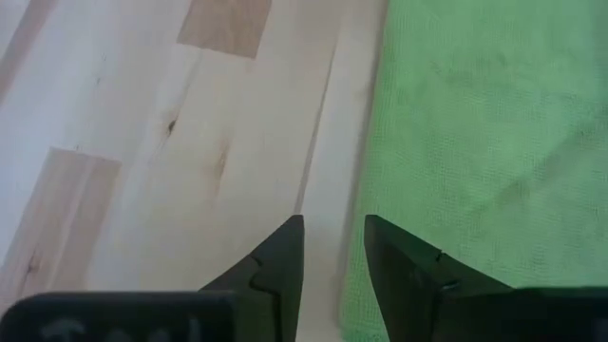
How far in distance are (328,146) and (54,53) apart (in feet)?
0.524

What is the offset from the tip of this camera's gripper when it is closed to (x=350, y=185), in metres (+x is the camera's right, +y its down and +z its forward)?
(0.013, -0.011, 0.053)

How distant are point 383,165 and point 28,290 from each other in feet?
0.597

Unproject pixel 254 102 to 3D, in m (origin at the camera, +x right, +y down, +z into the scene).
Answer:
(-0.028, -0.038, 0.169)

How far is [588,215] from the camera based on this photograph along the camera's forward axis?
0.544 ft

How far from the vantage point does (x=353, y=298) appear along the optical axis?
150 millimetres

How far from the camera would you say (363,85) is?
0.576ft

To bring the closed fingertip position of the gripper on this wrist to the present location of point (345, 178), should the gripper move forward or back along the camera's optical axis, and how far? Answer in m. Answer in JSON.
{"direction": "forward", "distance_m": 0.054}

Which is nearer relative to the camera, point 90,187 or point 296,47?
point 90,187

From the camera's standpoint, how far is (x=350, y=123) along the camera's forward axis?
17.0 centimetres

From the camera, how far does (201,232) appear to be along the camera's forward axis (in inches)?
6.01

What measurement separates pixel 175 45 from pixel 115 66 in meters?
0.035

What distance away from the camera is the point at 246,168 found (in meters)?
0.161

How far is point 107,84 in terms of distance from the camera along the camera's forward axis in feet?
0.548

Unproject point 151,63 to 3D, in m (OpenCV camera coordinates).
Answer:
(-0.086, -0.061, 0.171)

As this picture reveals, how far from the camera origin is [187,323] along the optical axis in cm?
3.5

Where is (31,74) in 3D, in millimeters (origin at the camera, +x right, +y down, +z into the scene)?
(-148, -53, 166)

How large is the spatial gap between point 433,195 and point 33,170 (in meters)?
0.206

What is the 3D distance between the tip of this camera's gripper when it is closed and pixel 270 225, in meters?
0.055

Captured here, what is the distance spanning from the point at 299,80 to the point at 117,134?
0.102 m

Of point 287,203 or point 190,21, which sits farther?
point 190,21

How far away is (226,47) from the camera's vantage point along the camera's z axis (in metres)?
0.176

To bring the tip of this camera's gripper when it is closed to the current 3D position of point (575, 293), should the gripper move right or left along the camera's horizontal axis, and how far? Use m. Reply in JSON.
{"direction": "right", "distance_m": 0.021}

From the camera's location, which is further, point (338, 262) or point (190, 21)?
point (190, 21)

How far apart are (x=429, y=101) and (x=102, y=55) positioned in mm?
186
